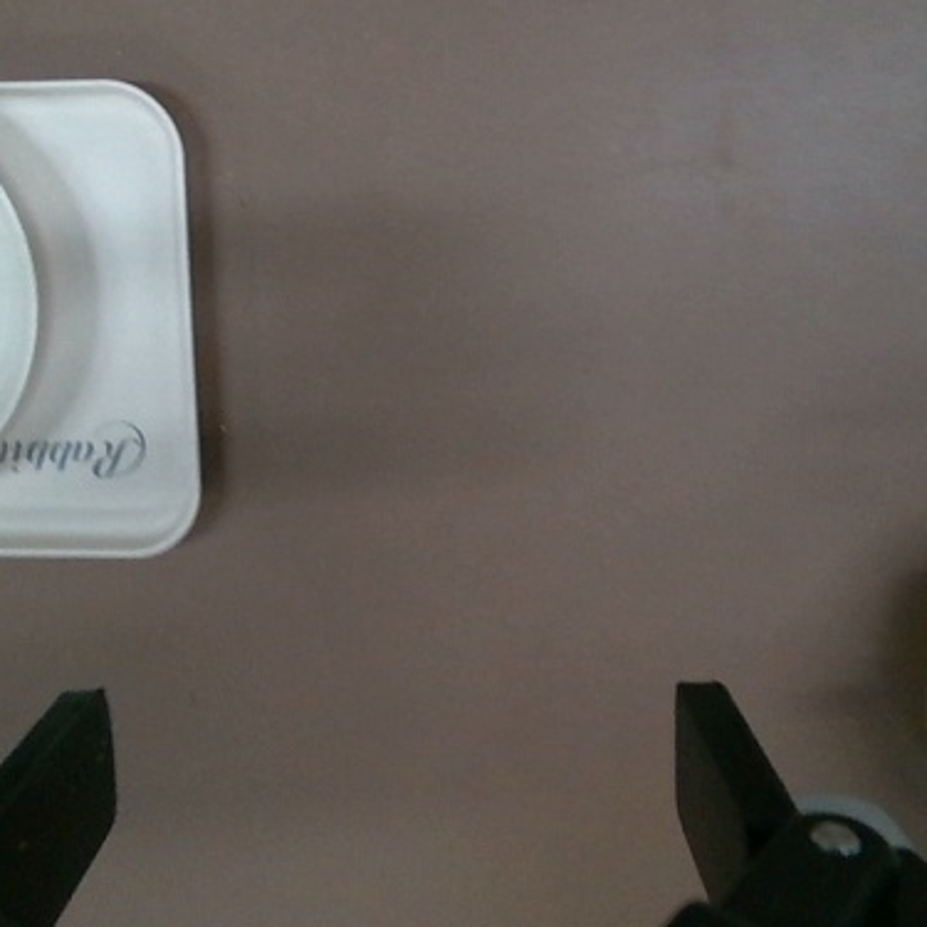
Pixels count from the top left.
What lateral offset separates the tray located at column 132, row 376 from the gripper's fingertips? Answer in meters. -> Estimate: 0.140 meters to the left.
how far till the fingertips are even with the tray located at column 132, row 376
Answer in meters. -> Looks like 0.293 meters.
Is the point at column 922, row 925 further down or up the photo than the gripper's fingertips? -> The point at column 922, row 925 is further down in the photo.
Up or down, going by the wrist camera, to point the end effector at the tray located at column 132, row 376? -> Go up.
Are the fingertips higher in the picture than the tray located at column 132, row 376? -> No.
